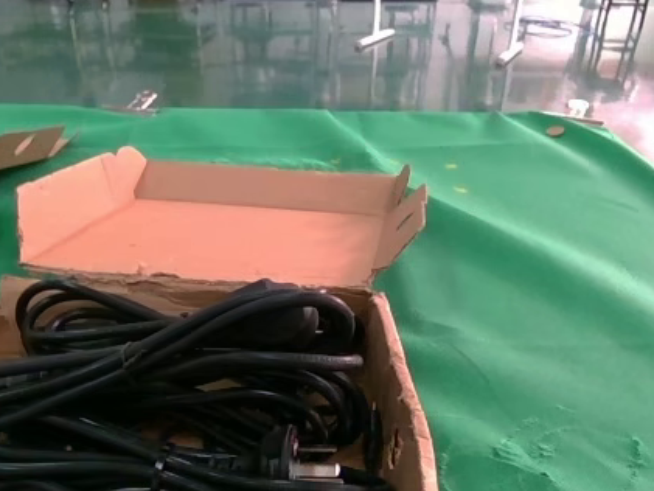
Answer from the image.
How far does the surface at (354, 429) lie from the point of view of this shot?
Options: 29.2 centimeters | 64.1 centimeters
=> 29.2 centimeters
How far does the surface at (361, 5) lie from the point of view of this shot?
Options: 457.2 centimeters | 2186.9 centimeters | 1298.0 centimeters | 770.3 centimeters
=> 457.2 centimeters
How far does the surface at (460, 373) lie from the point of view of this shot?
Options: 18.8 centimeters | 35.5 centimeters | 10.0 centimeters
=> 35.5 centimeters
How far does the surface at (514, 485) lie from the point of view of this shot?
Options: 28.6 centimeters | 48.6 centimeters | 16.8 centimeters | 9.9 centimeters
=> 28.6 centimeters
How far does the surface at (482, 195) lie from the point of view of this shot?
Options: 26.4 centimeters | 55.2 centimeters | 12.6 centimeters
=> 55.2 centimeters
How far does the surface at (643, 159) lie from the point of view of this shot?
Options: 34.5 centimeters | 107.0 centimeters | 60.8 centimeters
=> 60.8 centimeters
